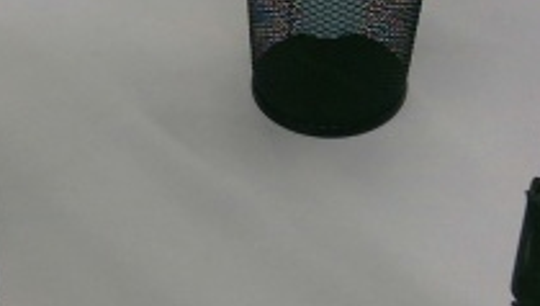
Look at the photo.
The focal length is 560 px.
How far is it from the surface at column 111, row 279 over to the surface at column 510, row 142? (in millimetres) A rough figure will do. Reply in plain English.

From the surface at column 111, row 279 to the surface at column 510, row 142 it is 197 millimeters.

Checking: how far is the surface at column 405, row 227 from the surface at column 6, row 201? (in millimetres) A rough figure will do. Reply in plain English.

A string stretched from the surface at column 405, row 227 to the surface at column 6, row 201 would measure 188 millimeters.

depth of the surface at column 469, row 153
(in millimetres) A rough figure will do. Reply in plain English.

The depth of the surface at column 469, row 153 is 278 millimeters.

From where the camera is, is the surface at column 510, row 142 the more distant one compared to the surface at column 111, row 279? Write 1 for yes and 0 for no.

1

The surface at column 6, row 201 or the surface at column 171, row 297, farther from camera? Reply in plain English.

Between the surface at column 6, row 201 and the surface at column 171, row 297, the one lying at greater depth is the surface at column 6, row 201.

